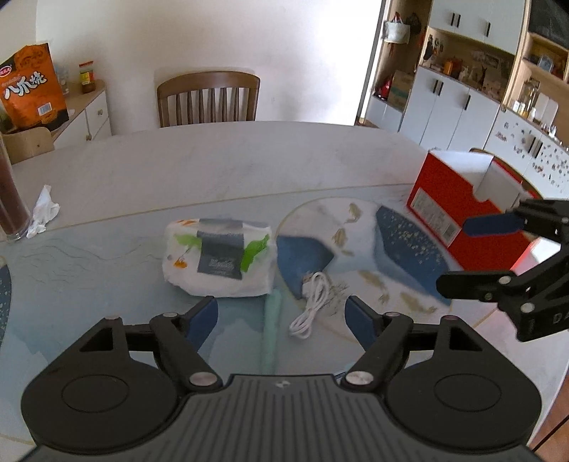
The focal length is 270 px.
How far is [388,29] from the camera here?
2.13 metres

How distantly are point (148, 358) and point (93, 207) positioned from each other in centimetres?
25.5

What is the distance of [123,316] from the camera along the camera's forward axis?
22.0 centimetres

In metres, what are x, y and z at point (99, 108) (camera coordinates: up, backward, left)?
(0.512, -0.787, 0.730)

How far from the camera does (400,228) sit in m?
0.38

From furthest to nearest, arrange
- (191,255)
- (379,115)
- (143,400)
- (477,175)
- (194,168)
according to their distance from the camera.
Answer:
(379,115)
(477,175)
(194,168)
(191,255)
(143,400)

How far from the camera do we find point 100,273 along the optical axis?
0.25m

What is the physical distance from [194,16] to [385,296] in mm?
1205

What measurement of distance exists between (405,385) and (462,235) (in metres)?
0.36

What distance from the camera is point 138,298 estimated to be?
0.24 m

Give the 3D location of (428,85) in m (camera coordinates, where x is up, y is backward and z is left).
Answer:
(1.455, -1.962, -1.411)

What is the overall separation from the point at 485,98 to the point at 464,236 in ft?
6.86

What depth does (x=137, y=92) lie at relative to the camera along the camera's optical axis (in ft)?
3.04

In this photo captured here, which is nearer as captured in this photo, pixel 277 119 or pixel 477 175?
pixel 477 175

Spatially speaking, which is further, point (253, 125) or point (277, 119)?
point (277, 119)

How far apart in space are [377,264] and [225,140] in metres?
0.38

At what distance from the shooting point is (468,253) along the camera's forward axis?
31.3 centimetres

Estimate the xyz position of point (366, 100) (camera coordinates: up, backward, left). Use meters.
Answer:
(1.684, -2.874, -1.049)

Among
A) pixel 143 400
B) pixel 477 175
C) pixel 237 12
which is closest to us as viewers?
pixel 143 400

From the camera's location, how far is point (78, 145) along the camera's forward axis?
1.507ft

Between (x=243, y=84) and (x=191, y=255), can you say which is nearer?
(x=191, y=255)

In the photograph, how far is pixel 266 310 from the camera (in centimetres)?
24.8

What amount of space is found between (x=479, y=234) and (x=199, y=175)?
1.276 ft
